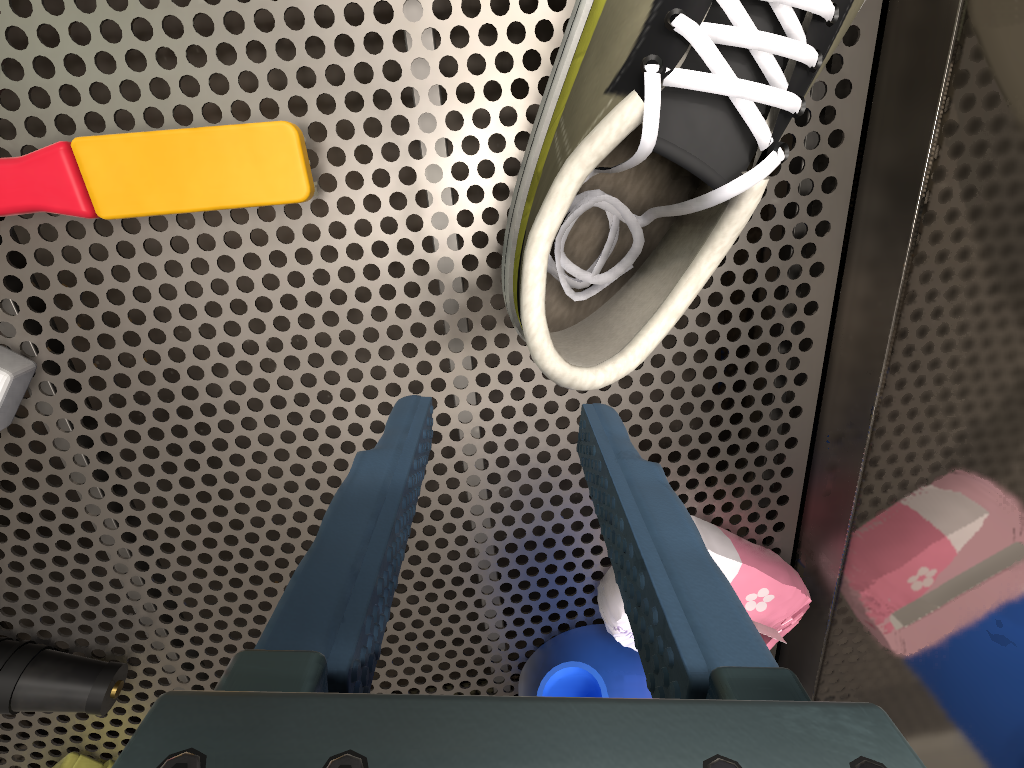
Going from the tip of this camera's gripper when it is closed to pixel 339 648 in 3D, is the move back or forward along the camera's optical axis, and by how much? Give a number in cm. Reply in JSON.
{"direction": "back", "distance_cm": 9.4}

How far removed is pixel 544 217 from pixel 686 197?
0.095 metres

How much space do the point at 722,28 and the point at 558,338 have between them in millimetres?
132

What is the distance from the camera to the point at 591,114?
6.89 inches

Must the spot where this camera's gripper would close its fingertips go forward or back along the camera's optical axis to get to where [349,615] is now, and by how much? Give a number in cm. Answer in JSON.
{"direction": "back", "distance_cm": 8.8}

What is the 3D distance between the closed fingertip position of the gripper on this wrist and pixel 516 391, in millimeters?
276

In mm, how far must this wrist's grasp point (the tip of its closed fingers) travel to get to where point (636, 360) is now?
61

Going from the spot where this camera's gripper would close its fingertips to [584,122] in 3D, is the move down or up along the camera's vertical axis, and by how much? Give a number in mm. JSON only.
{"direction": "up", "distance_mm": 103}

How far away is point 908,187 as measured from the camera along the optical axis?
0.238 meters

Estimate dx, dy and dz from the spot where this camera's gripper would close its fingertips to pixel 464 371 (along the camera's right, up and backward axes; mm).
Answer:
(-25, 20, -120)

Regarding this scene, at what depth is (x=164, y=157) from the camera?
0.692 ft

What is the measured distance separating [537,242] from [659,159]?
0.297ft

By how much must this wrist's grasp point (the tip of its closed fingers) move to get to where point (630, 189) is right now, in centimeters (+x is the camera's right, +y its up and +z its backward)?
(5.6, 10.2, -6.8)

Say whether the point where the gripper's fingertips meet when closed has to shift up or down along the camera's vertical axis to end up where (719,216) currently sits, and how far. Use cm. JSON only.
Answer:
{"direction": "up", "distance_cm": 7.7}

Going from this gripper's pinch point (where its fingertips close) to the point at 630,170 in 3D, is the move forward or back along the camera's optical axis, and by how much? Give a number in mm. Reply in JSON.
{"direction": "forward", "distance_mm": 65}

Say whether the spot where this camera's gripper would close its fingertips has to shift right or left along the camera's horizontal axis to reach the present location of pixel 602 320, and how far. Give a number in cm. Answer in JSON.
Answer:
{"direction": "right", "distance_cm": 4.4}

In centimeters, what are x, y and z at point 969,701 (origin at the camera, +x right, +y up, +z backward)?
(21.1, -14.6, -23.8)

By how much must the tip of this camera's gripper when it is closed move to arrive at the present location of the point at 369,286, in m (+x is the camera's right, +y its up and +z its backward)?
(-0.071, 0.063, -0.098)

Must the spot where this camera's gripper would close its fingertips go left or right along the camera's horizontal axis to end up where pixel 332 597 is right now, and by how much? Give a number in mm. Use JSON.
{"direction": "left", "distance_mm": 26}

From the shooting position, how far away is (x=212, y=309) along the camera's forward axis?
1.293 ft
